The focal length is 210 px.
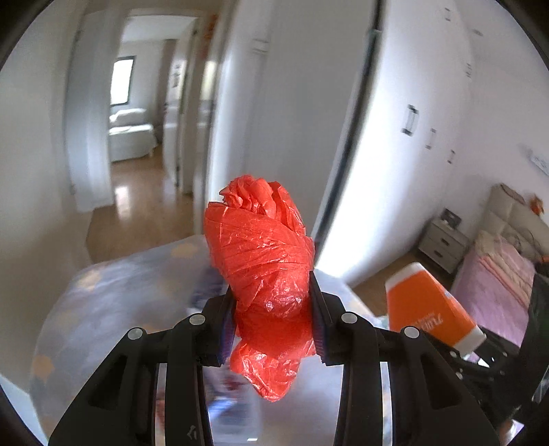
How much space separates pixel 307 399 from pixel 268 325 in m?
0.20

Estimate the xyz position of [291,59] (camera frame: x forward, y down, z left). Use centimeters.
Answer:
(63.2, -65.0, -6.6)

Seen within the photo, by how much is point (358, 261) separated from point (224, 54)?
124.1cm

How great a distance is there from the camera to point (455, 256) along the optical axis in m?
1.51

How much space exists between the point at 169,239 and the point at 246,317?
1670 mm

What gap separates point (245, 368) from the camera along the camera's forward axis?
0.09m

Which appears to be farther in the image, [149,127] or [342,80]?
[149,127]

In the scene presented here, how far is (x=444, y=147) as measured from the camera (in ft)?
3.63

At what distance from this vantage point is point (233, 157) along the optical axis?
3.299ft

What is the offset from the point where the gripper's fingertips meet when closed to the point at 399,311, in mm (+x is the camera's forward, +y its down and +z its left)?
(33, 45, -118)

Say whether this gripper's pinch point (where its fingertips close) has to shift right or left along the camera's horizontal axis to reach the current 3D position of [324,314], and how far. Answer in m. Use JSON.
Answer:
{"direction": "right", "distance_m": 0.021}

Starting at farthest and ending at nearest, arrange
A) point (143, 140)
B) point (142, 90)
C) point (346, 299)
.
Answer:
point (142, 90) → point (143, 140) → point (346, 299)

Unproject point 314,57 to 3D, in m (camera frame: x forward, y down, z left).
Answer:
(0.542, -0.578, -0.135)

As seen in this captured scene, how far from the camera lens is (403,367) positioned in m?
0.05

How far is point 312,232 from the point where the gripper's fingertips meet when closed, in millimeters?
598

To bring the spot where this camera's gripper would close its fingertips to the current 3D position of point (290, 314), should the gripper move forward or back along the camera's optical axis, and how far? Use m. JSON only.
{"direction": "back", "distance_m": 0.036}

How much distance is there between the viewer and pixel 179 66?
5.719ft

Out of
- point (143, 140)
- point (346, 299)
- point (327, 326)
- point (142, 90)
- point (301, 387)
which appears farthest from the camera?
point (142, 90)

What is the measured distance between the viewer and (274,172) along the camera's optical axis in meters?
0.86

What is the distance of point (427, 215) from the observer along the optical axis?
164.4cm

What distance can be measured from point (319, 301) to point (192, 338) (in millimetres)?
56

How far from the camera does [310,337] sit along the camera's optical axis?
0.10 metres

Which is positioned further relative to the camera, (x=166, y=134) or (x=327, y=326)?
(x=166, y=134)

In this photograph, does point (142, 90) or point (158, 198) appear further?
point (142, 90)

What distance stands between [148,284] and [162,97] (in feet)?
16.14

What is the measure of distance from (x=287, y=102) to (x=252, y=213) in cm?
76.7

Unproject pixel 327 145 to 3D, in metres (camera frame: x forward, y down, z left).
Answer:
(0.594, -0.247, -0.162)
